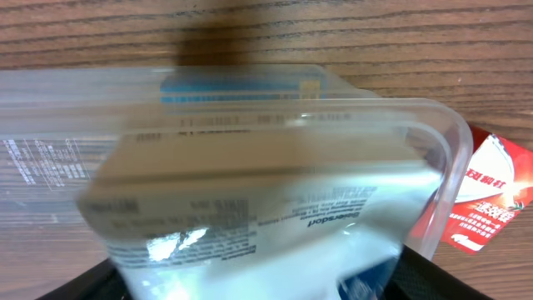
is the container at (72, 111) on the gripper's right side
A. Yes B. No
B. No
In the photo, does the red packet at (495, 195) appear to the left of the hand?
A. Yes B. No
B. No
What is the depth value of the container at (72, 111)?
A. 16.4 centimeters B. 32.3 centimeters
A. 16.4 centimeters
Forward distance along the approach axis, fingertips to the red packet at (495, 195)?
A. 8.5 centimeters B. 12.0 centimeters
A. 8.5 centimeters
